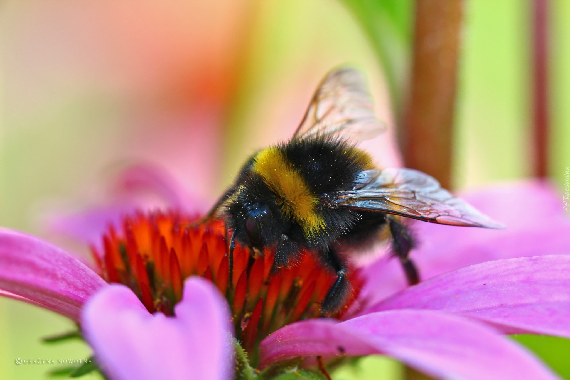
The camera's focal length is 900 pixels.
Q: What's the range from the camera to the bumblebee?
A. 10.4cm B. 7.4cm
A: B.
